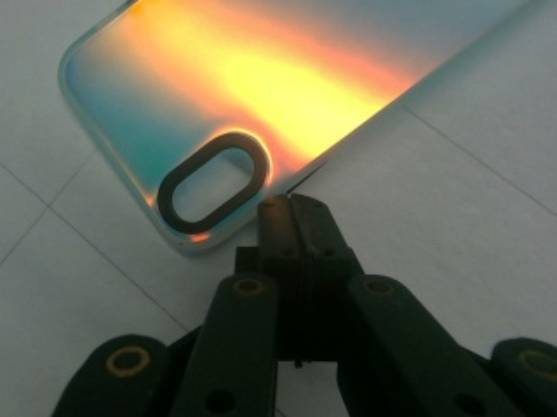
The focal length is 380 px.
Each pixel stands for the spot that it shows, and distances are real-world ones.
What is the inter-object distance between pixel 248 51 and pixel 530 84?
0.280 ft

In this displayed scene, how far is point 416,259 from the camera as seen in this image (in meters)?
0.113

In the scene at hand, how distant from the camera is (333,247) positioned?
79 mm

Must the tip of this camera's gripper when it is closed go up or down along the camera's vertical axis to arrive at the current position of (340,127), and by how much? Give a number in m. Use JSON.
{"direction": "up", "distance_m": 0.031}

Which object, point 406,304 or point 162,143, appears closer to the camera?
point 406,304

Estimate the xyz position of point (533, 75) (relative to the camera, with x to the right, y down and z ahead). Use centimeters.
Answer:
(7.6, -4.0, 11.7)

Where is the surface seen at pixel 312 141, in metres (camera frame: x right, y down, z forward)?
(0.010, -0.020, 0.116)

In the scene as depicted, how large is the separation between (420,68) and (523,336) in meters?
0.083

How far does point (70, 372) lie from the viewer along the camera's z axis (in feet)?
0.368

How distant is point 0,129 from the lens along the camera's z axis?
0.120 metres

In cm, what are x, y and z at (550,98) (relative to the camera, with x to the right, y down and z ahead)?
(8.0, -3.3, 11.6)

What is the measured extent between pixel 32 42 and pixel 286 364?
0.134 meters

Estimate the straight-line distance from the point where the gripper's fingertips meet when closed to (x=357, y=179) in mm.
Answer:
27

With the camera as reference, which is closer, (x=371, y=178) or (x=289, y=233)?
(x=289, y=233)

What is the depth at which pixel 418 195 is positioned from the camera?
11.4 centimetres

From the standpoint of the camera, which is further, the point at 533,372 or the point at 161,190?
the point at 161,190

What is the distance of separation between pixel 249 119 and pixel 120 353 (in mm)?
80

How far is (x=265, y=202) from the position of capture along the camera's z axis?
4.46 inches

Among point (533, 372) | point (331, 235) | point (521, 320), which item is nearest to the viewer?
point (533, 372)

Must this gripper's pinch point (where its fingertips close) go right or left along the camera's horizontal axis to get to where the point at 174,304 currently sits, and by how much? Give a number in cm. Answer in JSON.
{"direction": "left", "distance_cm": 3.3}

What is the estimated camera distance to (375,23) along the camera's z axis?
0.120m

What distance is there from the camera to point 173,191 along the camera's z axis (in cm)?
11.6

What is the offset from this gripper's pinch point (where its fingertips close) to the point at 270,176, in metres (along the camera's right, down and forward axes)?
(-0.004, -0.016, 0.002)

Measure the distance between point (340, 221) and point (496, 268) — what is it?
0.046 m

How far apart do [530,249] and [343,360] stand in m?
0.072

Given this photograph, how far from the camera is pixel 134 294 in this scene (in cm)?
11.4

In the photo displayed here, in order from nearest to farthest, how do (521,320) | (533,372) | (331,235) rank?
1. (533,372)
2. (331,235)
3. (521,320)
